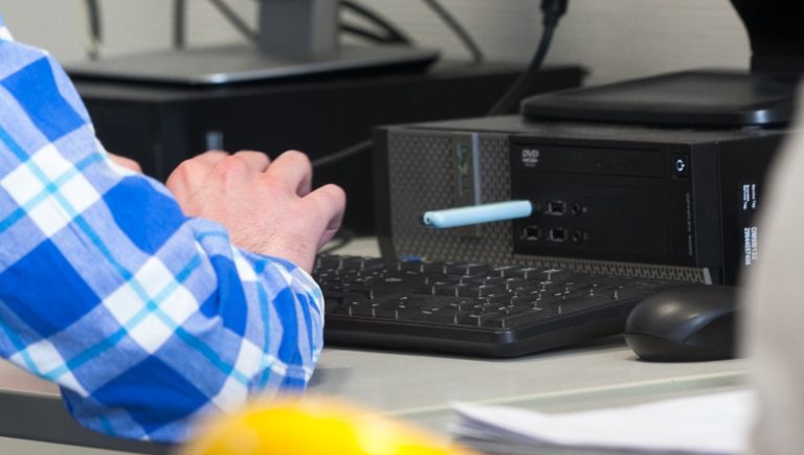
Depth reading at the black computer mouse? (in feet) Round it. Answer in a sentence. I'd estimate 6 feet.
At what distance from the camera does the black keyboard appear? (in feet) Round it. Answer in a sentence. Its depth is about 6 feet.
